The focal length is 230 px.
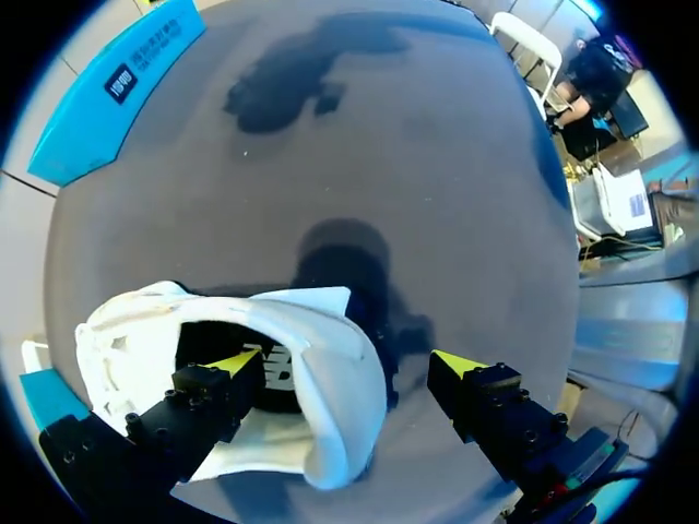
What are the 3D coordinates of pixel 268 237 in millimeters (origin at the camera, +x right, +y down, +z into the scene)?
(-62, -23, 172)

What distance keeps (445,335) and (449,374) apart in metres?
0.099

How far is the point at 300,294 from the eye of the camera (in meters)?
0.155

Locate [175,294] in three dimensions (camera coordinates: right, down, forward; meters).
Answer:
(-0.140, 0.022, 0.149)

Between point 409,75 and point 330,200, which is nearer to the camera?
point 330,200

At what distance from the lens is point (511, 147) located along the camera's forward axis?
195 mm

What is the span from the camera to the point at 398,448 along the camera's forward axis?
0.159m

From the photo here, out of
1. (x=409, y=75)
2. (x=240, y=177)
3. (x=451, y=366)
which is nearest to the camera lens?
(x=451, y=366)

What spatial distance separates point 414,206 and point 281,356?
14.9 centimetres

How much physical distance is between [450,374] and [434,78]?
311mm

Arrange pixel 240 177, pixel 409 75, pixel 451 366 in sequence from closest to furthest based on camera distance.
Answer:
pixel 451 366 < pixel 240 177 < pixel 409 75

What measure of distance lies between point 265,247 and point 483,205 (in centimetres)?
19.5

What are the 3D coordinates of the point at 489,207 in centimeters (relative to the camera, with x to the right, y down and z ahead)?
(13.5, -5.6, 18.4)

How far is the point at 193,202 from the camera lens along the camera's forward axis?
0.562 feet

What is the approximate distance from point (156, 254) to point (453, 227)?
0.897 ft

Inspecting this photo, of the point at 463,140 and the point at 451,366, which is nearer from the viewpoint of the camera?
the point at 451,366

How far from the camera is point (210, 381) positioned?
60 millimetres

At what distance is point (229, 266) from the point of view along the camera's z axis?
16.8cm

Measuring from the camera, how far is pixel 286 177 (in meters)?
0.177

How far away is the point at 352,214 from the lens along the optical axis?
0.177 metres

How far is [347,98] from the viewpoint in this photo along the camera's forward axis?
189 mm

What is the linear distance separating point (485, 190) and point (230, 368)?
23.9 centimetres
